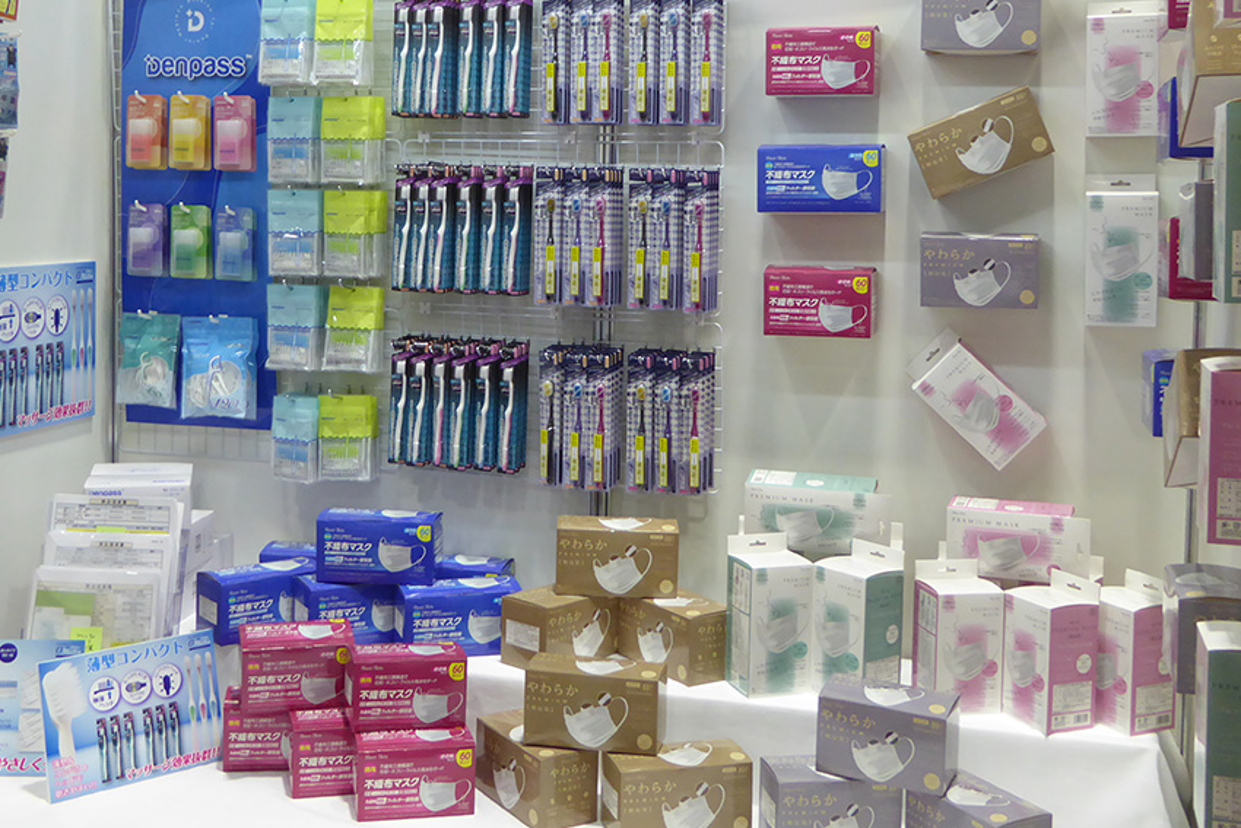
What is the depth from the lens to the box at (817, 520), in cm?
257.5
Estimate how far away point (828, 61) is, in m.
2.537
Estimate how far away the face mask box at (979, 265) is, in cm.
256.8
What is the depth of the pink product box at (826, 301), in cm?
259.9
